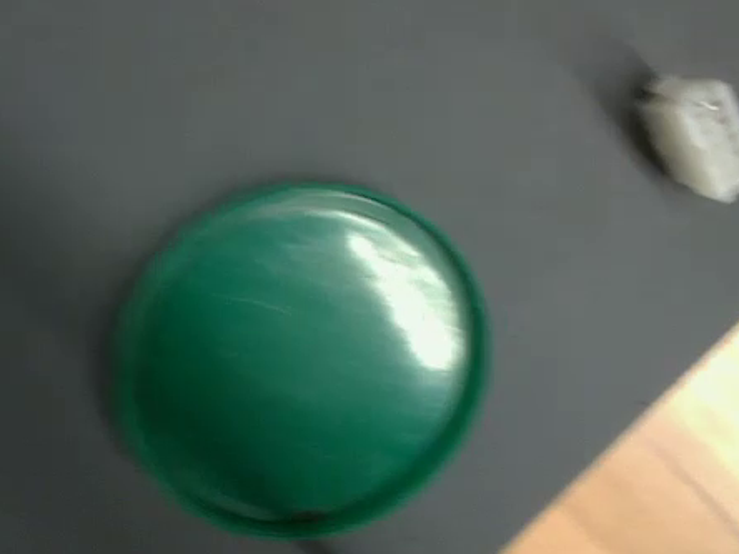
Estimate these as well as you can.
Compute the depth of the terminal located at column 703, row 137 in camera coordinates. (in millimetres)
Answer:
~224 mm
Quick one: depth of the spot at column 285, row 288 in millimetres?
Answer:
~234 mm
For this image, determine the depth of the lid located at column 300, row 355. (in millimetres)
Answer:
~238 mm
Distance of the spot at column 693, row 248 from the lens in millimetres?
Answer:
~257 mm
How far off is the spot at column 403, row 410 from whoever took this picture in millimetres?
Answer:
~246 mm
